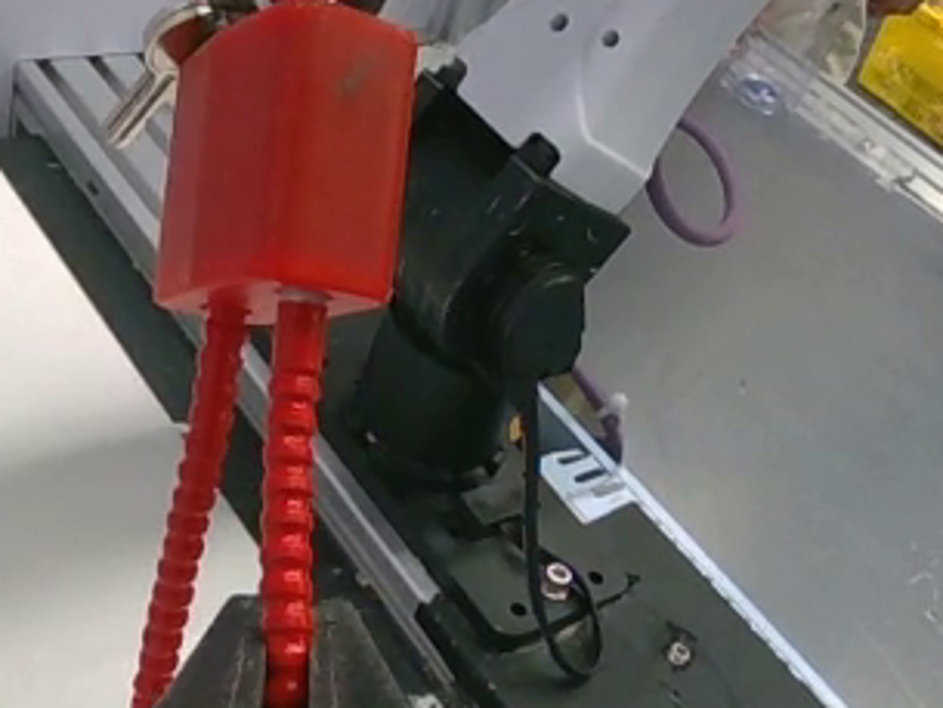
camera to the red plastic lock distance pls
In centimeters, please. Round it. Answer in a sentence.

Its depth is about 12 centimetres.

need width of the red plastic lock
In centimeters, please. Round it. Tell me briefly.

Close to 3 centimetres.

